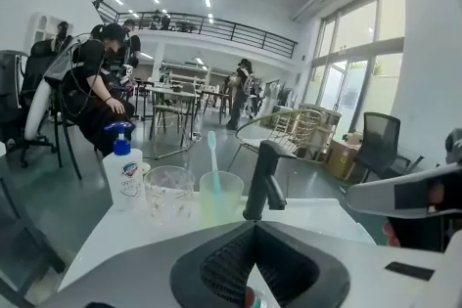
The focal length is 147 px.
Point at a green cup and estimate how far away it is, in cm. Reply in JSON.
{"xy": [220, 197], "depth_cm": 24.6}
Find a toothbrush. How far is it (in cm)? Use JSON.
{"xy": [212, 141], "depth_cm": 27.0}
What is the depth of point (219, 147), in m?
2.03
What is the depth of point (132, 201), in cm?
23.4
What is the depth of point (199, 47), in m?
4.59
